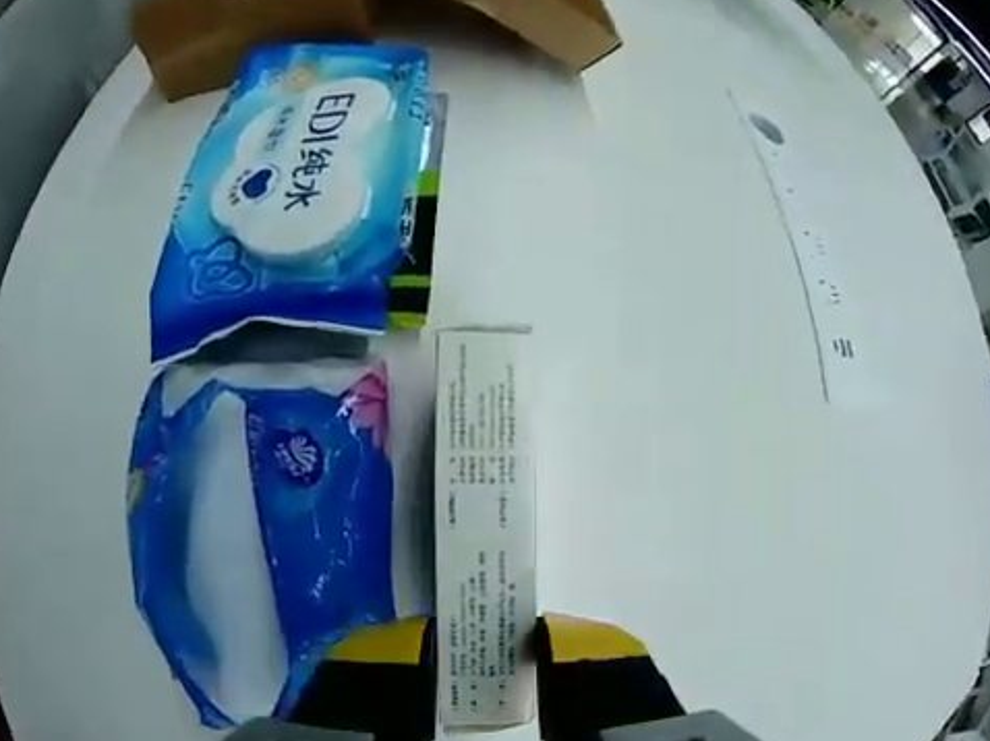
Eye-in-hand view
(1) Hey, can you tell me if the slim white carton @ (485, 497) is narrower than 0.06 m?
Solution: Yes.
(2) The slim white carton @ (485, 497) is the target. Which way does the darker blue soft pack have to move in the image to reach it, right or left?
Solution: Right.
